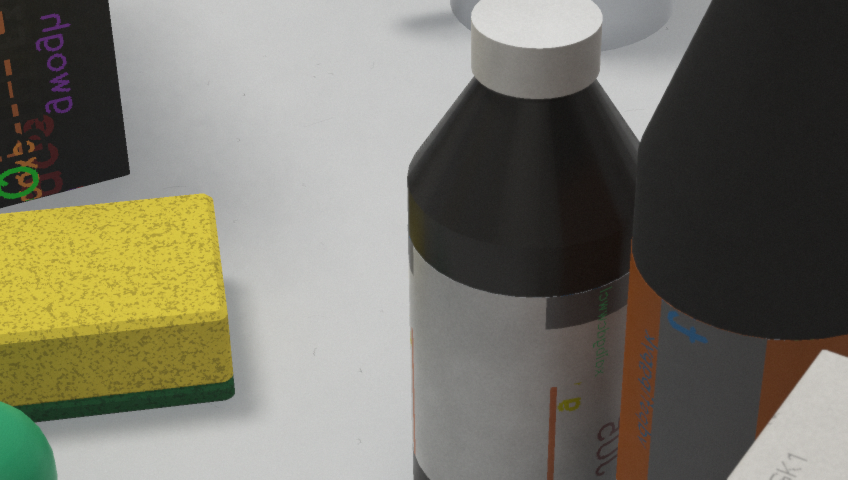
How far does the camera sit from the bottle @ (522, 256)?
Roughly 16.3 inches from the viewpoint.
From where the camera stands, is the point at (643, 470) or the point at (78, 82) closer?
The point at (643, 470), I think.
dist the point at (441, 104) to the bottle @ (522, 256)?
About 9.8 inches apart.
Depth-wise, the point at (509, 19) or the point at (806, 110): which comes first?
Pretty sure it's the point at (806, 110).
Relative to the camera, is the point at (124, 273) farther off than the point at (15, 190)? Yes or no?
no
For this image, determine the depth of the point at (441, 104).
I'd say 25.9 inches.
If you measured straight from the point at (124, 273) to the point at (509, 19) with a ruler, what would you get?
Looks like 6.4 inches.
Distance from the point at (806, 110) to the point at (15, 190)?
13.3 inches
